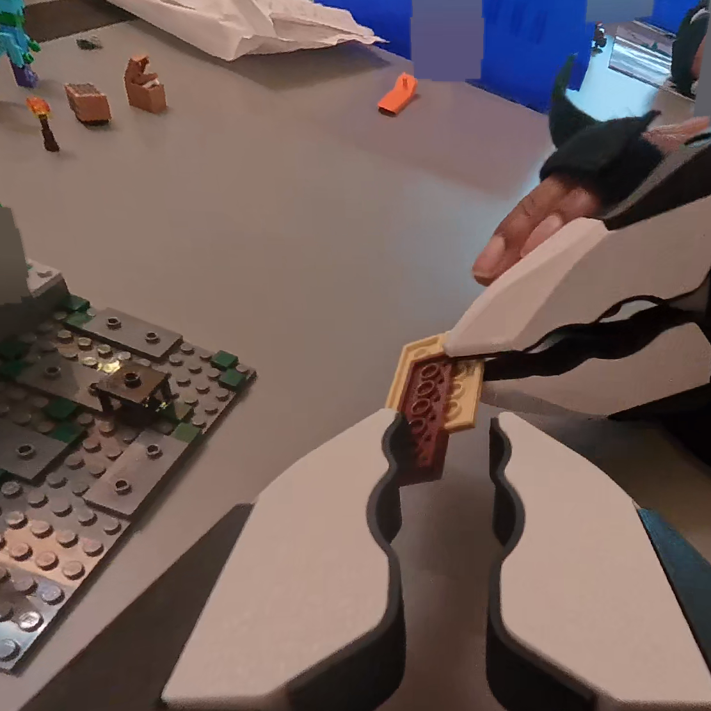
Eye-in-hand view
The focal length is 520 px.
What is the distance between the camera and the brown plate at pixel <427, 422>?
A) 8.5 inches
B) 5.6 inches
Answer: B
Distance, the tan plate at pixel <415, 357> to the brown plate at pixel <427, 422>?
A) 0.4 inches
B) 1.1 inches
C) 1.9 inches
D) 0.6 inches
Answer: B
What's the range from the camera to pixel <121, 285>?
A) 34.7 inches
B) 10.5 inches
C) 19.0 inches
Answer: B
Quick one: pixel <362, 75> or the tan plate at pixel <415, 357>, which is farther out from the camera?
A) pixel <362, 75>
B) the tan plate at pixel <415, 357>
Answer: A
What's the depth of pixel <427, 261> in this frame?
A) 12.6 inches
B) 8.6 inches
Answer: A
